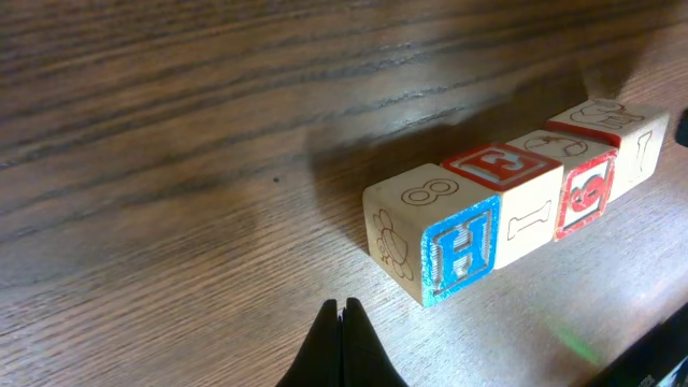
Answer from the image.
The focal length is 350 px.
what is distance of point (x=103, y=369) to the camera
Point (x=103, y=369) appears at a camera distance of 9.8 centimetres.

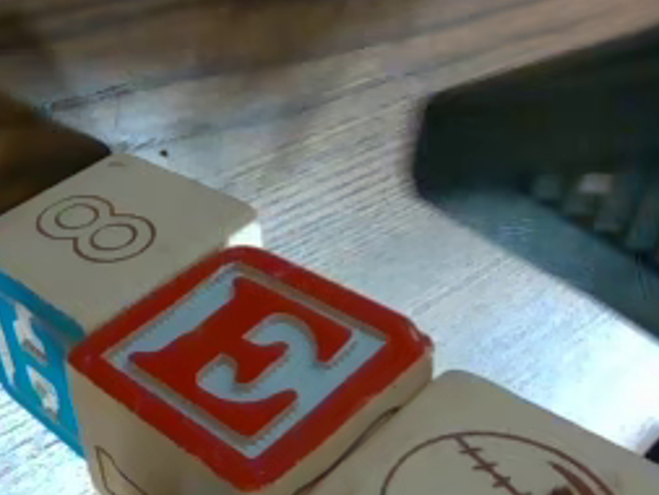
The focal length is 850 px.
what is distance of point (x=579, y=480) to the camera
Point (x=579, y=480) appears at a camera distance of 8.8 centimetres.

